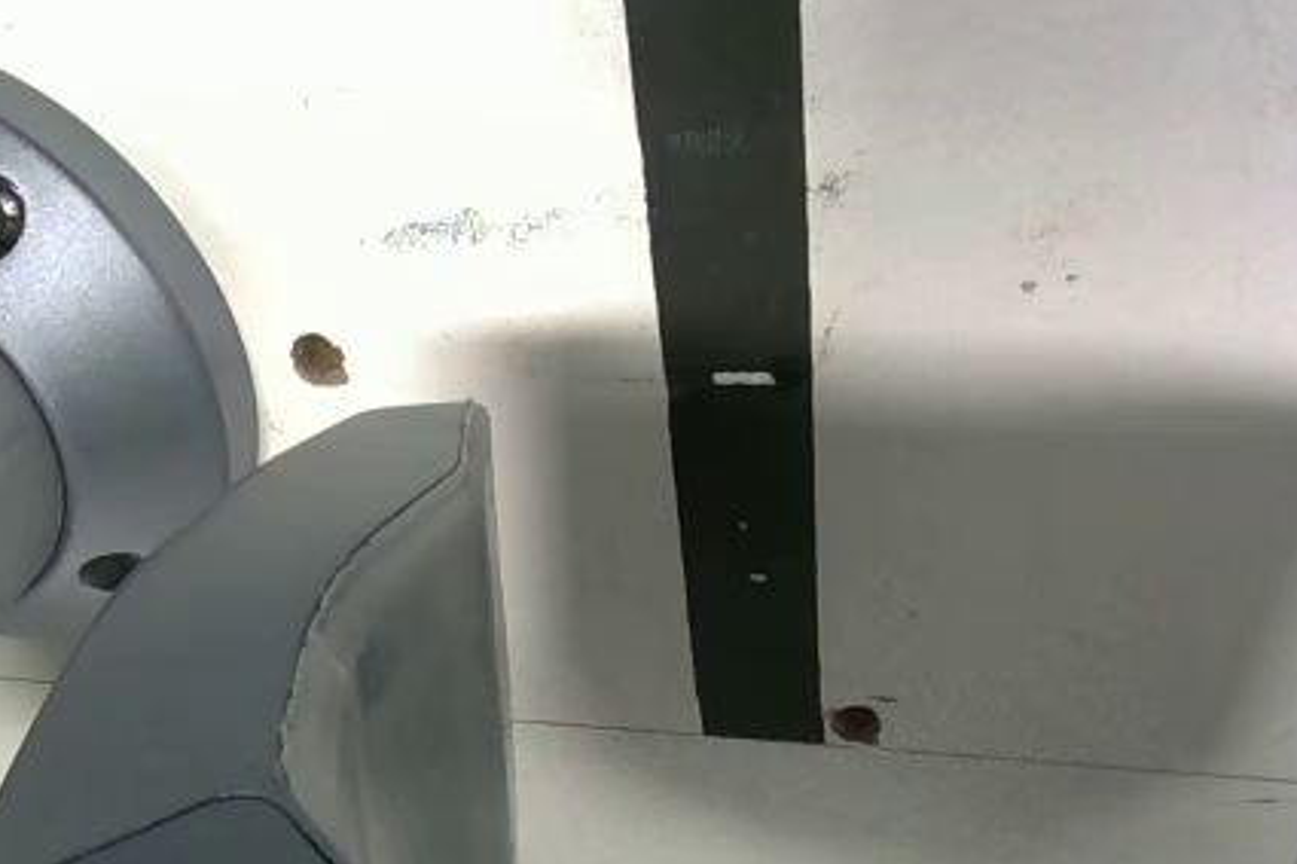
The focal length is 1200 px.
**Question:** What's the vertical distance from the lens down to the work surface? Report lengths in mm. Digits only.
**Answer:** 148

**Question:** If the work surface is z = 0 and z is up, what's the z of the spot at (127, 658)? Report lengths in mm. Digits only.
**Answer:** 93

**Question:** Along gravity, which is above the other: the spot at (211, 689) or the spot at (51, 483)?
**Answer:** spot at (211, 689)

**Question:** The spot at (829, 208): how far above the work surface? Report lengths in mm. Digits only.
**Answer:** 0

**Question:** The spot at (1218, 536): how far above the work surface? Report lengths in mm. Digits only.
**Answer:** 0

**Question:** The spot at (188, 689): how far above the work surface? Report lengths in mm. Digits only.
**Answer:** 96

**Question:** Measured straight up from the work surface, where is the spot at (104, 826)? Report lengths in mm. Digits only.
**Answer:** 108

